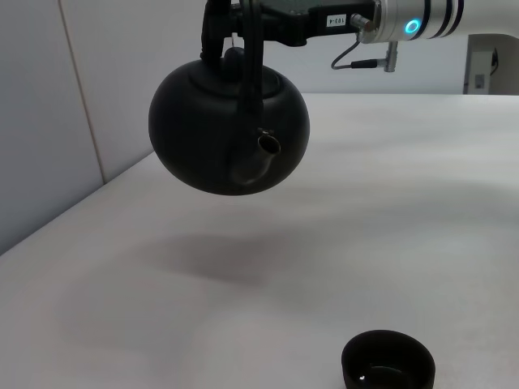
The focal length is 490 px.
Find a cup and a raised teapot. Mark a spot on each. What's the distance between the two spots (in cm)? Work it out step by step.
Cup: pixel (388, 364), depth ~ 30.7 cm
Raised teapot: pixel (229, 134), depth ~ 33.9 cm
Gap in the image plane ~ 17.7 cm
Depth gap = 33.9 - 30.7 = 3.2 cm
Total distance = sqrt(gap in the image plane**2 + depth gap**2) = sqrt(17.7**2 + 3.2**2) = 18.0 cm
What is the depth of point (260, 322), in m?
0.369
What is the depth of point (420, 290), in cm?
38.5
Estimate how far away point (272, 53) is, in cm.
90.4
